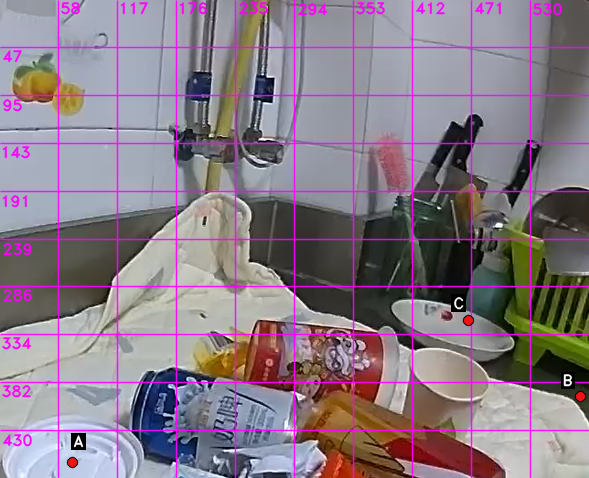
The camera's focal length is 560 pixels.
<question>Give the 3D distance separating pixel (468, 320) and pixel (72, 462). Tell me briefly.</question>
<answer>I'd say 65.4 cm.</answer>
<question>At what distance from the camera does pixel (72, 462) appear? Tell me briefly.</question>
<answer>Approximately 33.8 cm.</answer>
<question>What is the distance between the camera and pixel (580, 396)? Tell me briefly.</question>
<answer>Roughly 69.3 cm from the viewpoint.</answer>
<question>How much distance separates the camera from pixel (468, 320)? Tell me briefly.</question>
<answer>It's 83.8 cm away.</answer>
